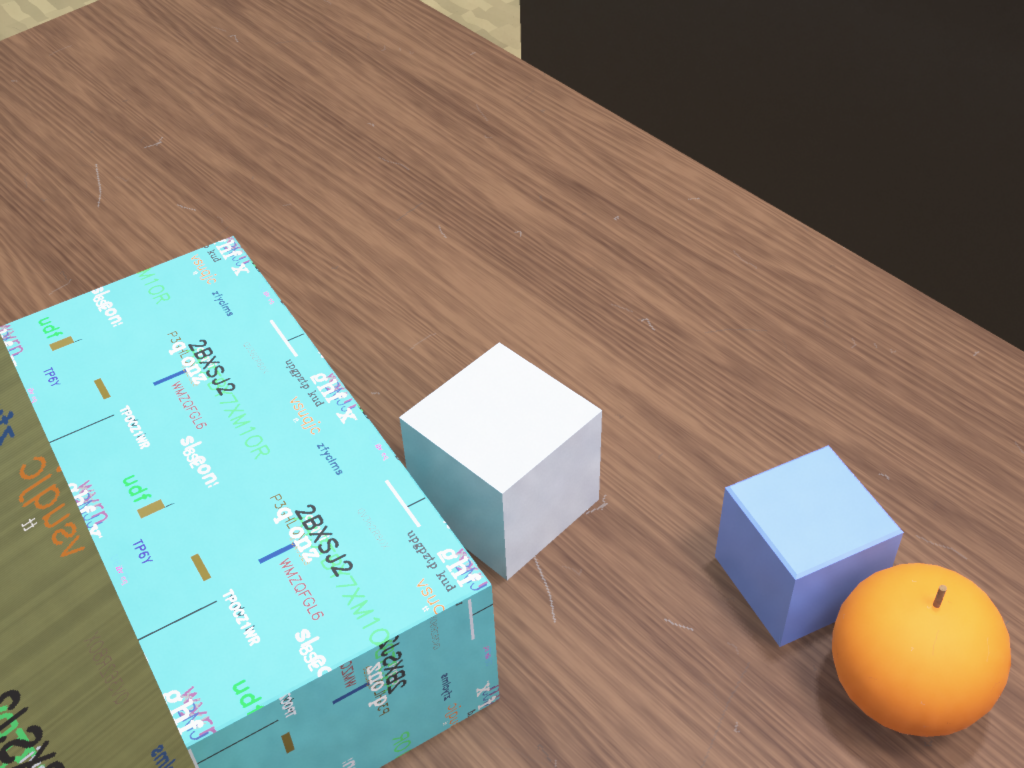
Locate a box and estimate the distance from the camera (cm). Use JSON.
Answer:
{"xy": [256, 522], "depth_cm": 43.6}

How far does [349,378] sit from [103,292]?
0.393 feet

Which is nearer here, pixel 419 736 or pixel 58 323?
pixel 419 736

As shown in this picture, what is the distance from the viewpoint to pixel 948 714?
0.425 m

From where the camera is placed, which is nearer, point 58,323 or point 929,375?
point 58,323

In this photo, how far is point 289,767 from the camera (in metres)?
0.419

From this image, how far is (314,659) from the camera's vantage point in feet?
1.307

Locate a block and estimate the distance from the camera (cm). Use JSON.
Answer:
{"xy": [803, 541], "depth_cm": 46.0}

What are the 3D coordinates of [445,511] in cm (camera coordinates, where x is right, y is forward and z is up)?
(-2.7, 51.3, -5.2)

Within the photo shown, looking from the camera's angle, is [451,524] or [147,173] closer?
[451,524]

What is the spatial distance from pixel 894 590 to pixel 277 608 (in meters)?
0.210

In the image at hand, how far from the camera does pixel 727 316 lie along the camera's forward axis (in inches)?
23.99

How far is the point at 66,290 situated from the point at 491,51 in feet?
0.978

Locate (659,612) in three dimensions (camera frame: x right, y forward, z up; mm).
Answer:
(58, 496, -89)

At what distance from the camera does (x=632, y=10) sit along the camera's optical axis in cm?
101.7

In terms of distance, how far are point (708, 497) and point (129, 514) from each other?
23.5 cm

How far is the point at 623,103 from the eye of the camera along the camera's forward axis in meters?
1.086

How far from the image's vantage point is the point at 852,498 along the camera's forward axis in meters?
0.473

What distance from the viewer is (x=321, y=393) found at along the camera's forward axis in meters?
0.477
